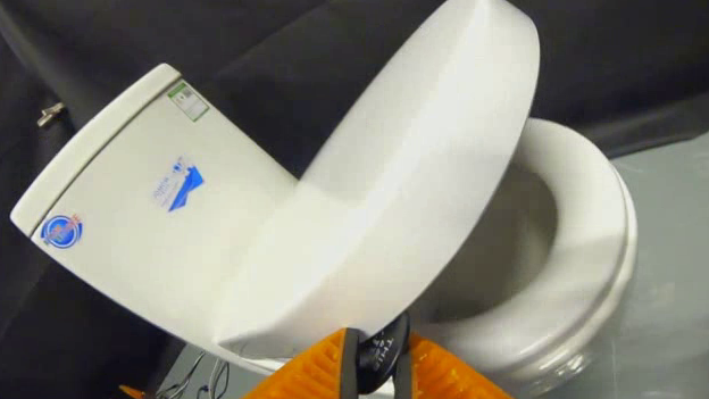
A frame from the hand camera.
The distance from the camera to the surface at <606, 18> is 45.7 centimetres.
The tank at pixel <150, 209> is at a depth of 43.7 centimetres.
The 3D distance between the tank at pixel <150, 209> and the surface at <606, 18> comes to 78.9 centimetres.
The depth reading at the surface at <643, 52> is 47.2 centimetres.
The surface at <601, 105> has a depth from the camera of 59.2 centimetres.
